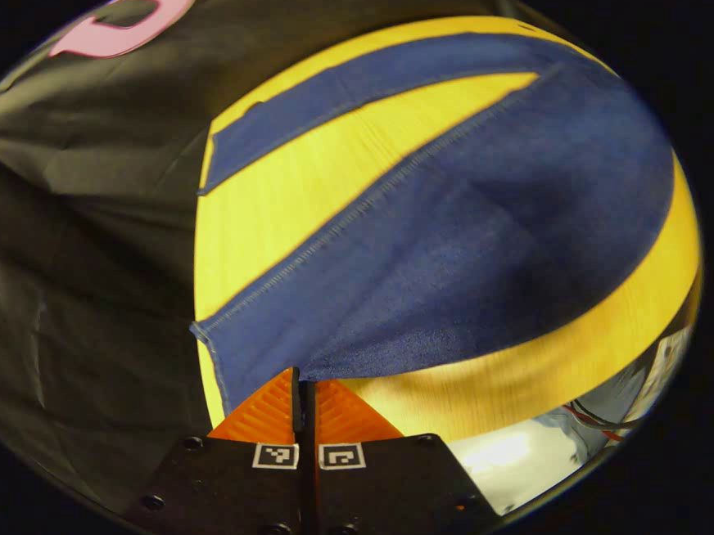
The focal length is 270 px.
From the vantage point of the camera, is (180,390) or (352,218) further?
(180,390)

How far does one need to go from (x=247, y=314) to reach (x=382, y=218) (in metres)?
0.16

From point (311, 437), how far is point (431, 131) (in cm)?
28.8

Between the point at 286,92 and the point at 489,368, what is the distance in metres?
0.55

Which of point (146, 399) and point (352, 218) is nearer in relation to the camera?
point (352, 218)

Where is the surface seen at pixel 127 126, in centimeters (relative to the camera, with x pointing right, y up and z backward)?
(-54.6, 41.5, -36.6)

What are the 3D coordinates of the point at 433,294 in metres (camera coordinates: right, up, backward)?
(0.053, -0.021, -0.173)

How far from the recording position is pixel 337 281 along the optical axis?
20.8 centimetres

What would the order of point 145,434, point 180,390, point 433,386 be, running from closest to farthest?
point 433,386, point 145,434, point 180,390

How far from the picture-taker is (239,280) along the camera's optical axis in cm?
26.6

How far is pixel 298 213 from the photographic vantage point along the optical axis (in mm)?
264

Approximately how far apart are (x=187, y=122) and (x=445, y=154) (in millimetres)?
660

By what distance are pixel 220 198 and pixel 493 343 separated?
399 millimetres

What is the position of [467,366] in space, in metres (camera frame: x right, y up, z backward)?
(0.078, -0.074, -0.155)

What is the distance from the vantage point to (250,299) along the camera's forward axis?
0.24 m

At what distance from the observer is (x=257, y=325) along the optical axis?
225 millimetres

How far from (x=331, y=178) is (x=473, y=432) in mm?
290

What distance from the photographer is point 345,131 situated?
0.914 ft

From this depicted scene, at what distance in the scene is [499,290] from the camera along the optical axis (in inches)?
6.12

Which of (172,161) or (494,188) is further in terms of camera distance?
(172,161)

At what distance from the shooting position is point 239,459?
0.05 metres

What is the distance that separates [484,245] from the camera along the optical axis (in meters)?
0.17

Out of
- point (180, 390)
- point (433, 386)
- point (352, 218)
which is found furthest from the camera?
point (180, 390)
